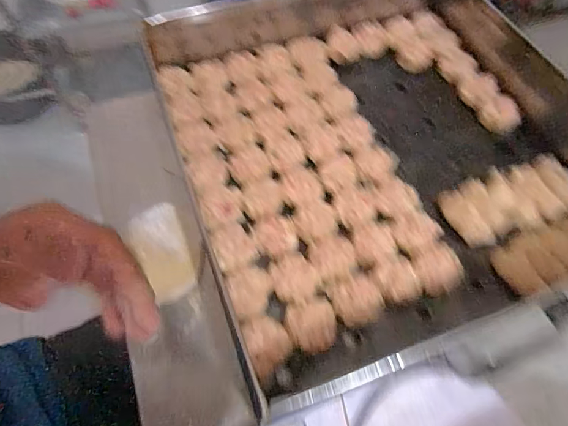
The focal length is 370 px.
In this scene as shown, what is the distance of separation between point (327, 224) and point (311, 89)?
0.595 ft

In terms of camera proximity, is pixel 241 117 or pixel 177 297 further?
pixel 241 117

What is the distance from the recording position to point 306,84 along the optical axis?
44.8 centimetres

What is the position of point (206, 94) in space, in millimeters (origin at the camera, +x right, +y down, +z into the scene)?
(-91, -139, 432)

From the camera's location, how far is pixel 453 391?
28.3 cm

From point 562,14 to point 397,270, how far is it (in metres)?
2.385

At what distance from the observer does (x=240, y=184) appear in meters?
0.380

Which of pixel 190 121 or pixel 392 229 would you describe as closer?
pixel 392 229

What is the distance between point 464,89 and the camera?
46.5 cm

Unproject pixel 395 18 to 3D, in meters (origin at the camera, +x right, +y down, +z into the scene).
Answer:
(0.157, -0.272, 0.510)

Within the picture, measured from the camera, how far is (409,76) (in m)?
0.489

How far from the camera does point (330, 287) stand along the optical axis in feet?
1.085

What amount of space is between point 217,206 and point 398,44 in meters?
0.339

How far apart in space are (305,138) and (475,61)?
0.254 metres

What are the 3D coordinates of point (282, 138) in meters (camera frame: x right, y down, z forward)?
(-0.002, -0.085, 0.419)

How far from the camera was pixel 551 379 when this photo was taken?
323 millimetres

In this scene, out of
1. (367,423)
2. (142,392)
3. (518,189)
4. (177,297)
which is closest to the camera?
(367,423)

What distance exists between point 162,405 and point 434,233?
0.958ft

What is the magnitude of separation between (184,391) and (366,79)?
0.417 meters

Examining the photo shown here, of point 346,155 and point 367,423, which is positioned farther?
point 346,155

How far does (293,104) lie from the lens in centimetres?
43.9

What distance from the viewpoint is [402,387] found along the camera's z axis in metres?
0.286

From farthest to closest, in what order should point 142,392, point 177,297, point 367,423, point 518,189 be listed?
1. point 518,189
2. point 177,297
3. point 142,392
4. point 367,423
